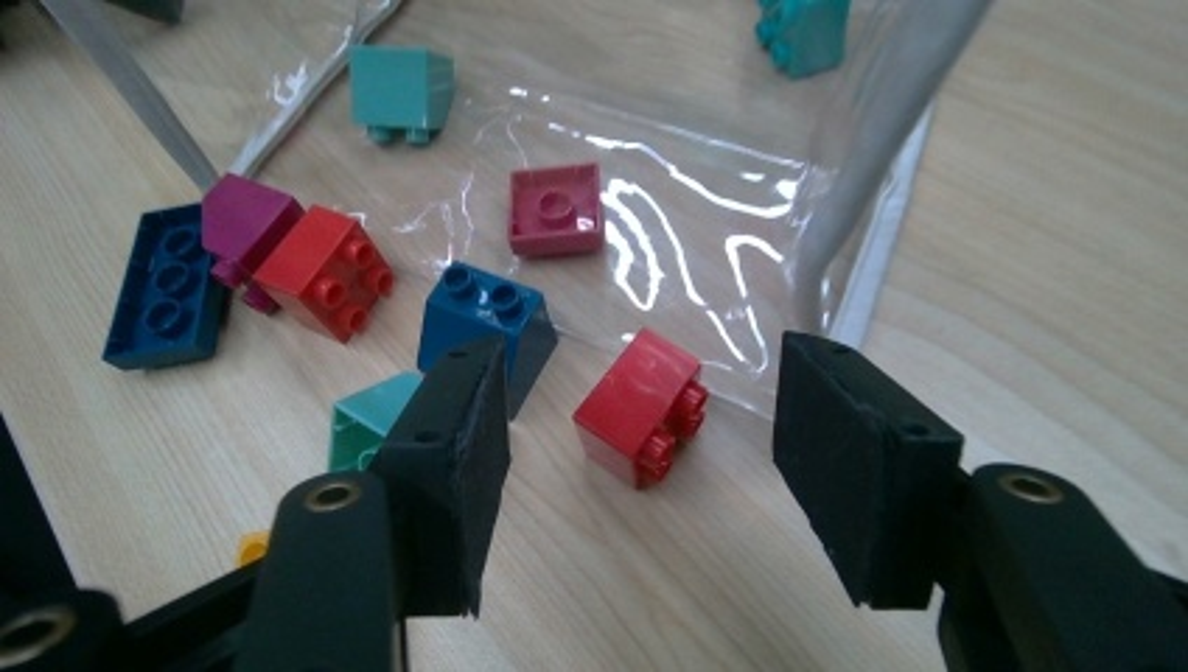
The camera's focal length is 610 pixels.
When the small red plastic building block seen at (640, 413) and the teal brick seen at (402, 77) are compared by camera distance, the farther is the teal brick.
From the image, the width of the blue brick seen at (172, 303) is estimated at 1.5 in.
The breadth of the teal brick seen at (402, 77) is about 1.5 in.
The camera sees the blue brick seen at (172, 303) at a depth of 8.3 in.
